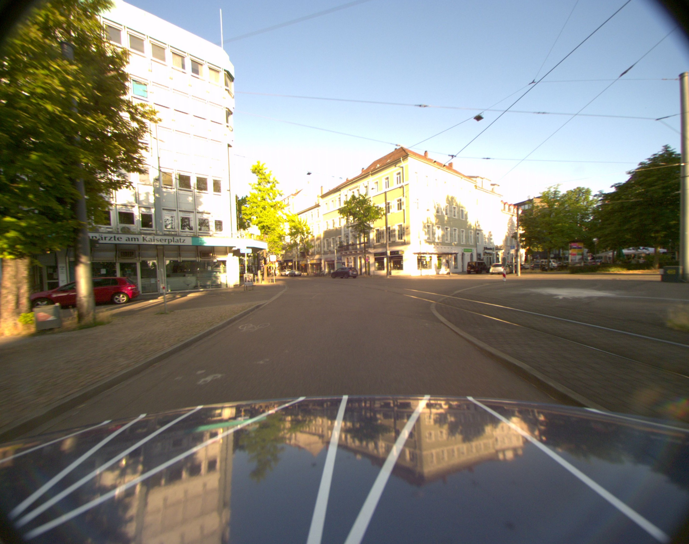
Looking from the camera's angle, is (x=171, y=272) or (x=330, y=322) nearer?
(x=330, y=322)

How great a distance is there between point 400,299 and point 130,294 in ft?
47.0

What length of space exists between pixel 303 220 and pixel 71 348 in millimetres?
44908

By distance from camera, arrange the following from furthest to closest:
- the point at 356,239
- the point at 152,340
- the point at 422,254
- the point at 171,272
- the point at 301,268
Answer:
the point at 301,268 → the point at 356,239 → the point at 422,254 → the point at 171,272 → the point at 152,340

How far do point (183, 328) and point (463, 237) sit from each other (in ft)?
152

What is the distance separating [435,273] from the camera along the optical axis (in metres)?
37.4

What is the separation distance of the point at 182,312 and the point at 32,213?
5411 mm

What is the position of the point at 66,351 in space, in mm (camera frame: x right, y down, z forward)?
(-6278, 1718, 5429)

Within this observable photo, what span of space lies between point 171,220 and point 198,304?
43.6 ft

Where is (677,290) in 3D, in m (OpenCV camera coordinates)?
(15.82, 0.74, 11.55)

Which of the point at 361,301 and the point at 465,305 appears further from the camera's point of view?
the point at 361,301

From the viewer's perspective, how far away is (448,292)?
13951mm

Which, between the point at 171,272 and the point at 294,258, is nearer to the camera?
the point at 171,272

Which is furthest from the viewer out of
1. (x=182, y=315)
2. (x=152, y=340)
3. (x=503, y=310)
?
(x=182, y=315)

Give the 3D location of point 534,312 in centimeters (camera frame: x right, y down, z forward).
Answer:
(635, 128, 815)

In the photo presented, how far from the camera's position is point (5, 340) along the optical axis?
6.28 metres

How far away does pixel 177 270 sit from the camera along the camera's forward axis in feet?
72.8

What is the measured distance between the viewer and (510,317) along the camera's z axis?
7.68 meters

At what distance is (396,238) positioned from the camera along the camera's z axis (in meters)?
36.7

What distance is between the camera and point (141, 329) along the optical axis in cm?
729

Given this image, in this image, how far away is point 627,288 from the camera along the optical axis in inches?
493

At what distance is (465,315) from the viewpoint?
324 inches

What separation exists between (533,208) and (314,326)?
4200cm
